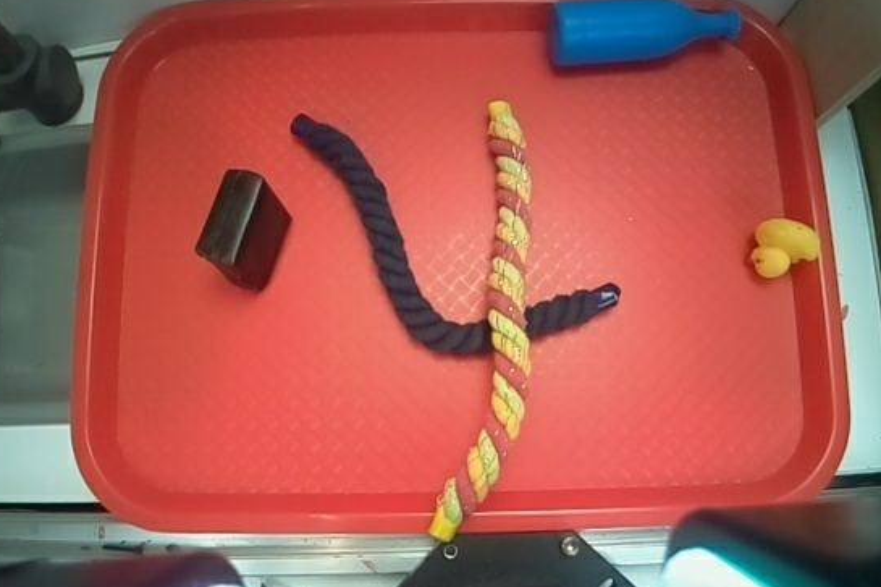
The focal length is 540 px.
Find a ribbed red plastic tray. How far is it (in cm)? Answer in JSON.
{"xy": [303, 448], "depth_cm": 27.9}
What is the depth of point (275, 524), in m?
0.266
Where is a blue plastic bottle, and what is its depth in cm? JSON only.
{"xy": [632, 33], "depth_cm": 28.8}
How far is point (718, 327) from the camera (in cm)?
29.6
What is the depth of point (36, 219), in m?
0.289
